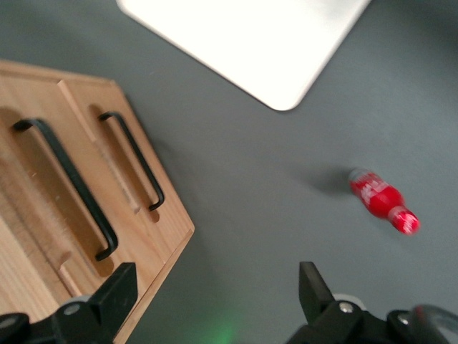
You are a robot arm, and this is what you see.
Lining my fingers up with the handle seen at <21, 125> takes a sideways move of 20.8 cm left.
The gripper's remaining advance to be level with the handle seen at <21, 125> is 13.7 cm.
For the fingers to point right at the handle seen at <21, 125>, the wrist-cam view says move up.
